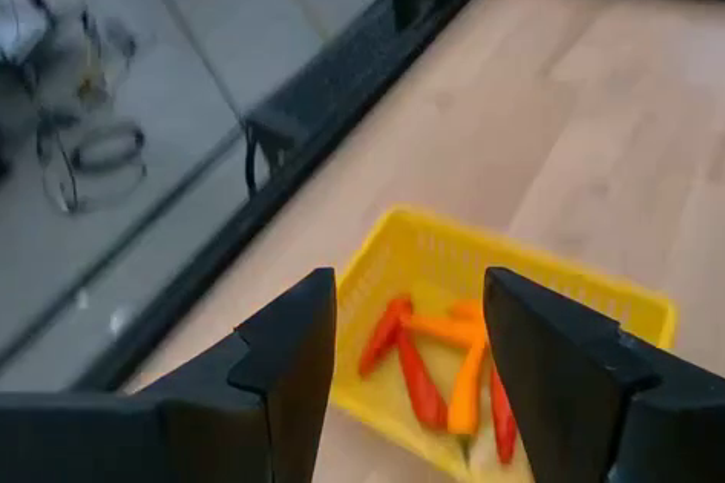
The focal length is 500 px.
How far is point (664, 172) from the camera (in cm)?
33.6
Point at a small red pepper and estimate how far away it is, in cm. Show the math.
Position in the image: (428, 404)
Edges: (397, 343), (440, 429)
Apparent span = sqrt((440 - 397)^2 + (429 - 343)^2) = 96 px
Actual span: about 5.1 cm
Depth = focal length * actual span / apparent span = 500 * 5.1 / 96 = 26.6 cm
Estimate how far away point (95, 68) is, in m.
2.471
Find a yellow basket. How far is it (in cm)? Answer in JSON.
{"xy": [425, 258], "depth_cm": 29.5}
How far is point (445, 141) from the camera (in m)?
0.399
